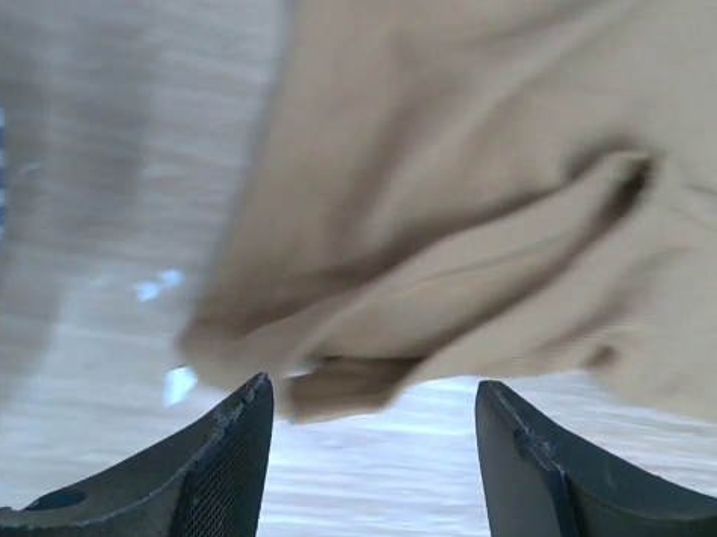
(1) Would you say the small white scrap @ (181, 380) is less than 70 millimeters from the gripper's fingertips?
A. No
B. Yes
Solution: A
